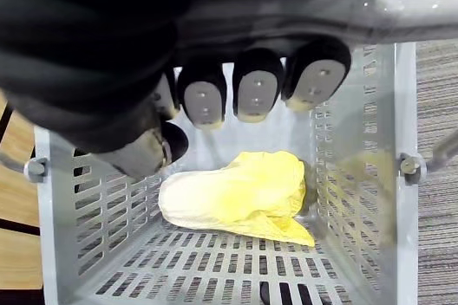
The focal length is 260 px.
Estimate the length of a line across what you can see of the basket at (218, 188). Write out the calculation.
True size ≈ 24.6 cm
Edges: (39, 191), (406, 185)
Size in pixels = √((406 - 39)² + (191 - 185)²) = 367 px
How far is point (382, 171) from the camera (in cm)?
16.2
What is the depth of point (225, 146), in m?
0.370
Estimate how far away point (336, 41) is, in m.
0.074
